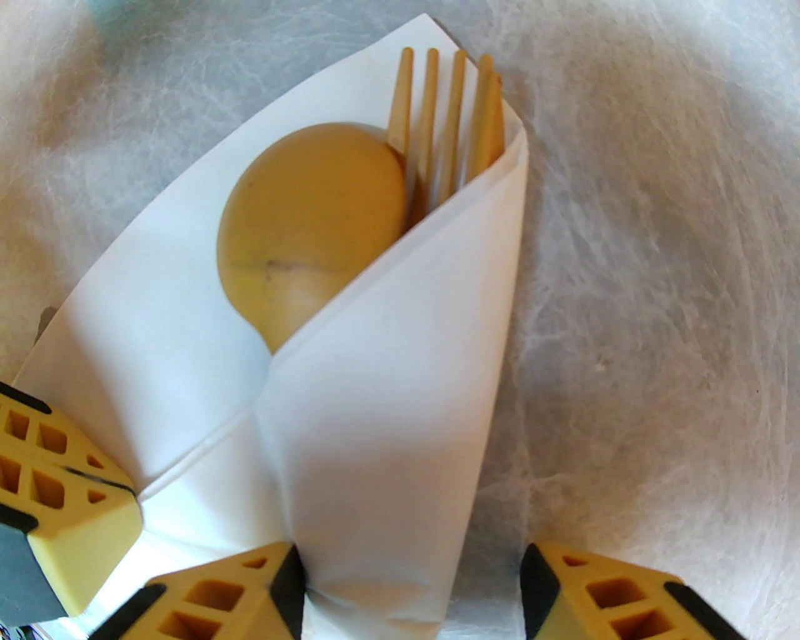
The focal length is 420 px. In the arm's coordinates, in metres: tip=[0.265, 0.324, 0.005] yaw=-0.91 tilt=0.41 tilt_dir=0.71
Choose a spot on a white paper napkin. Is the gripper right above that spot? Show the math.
White paper napkin: pixel (351, 452)
Going straight down, the gripper lands at: (414, 551)
Offset right in the picture ~ -0.012 m
Offset up in the picture ~ 0.031 m
Picture right, in the arm's axes = (cos(yaw), sin(yaw)) = (cos(-0.91), sin(-0.91)) = (0.614, -0.790)
Picture up, in the arm's axes = (-sin(yaw), cos(yaw)) = (0.790, 0.614)
Move = offset right * picture right + offset up * picture up = -0.012 * (0.614, -0.790) + 0.031 * (0.790, 0.614) = (0.017, 0.029) m
Goal = tip + move = (0.265, 0.324) + (0.017, 0.029) = (0.282, 0.353) m
Distance to move = sqrt(0.017**2 + 0.029**2) = 0.034 m
Lined up (within 0.02 m)? 0.034 >= 0.02, so no
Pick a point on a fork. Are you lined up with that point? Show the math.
Fork: pixel (487, 130)
Going straight down, the gripper lands at: (414, 551)
Offset right in the picture ~ 0.015 m
Offset up in the picture ~ 0.092 m
Picture right, in the arm's axes = (cos(yaw), sin(yaw)) = (cos(-0.91), sin(-0.91)) = (0.614, -0.790)
Picture up, in the arm's axes = (-sin(yaw), cos(yaw)) = (0.790, 0.614)
Move = offset right * picture right + offset up * picture up = 0.015 * (0.614, -0.790) + 0.092 * (0.790, 0.614) = (0.082, 0.045) m
Goal = tip + move = (0.265, 0.324) + (0.082, 0.045) = (0.347, 0.369) m
Distance to move = sqrt(0.082**2 + 0.045**2) = 0.094 m
Lined up (within 0.02 m)? 0.094 >= 0.02, so no
